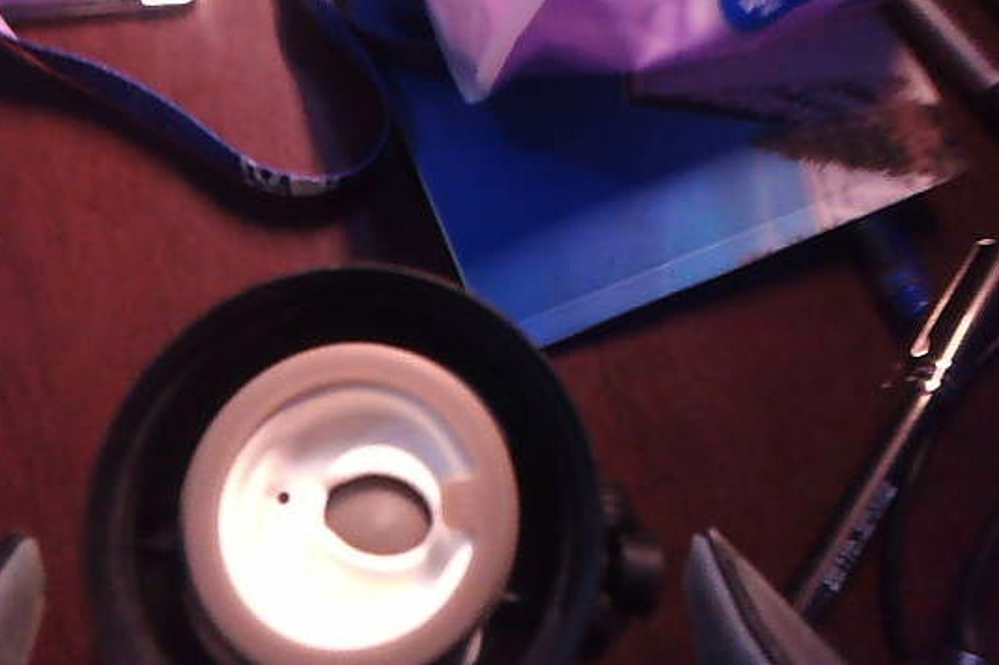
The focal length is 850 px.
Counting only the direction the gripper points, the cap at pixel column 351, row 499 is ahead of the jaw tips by 0.9 centimetres.
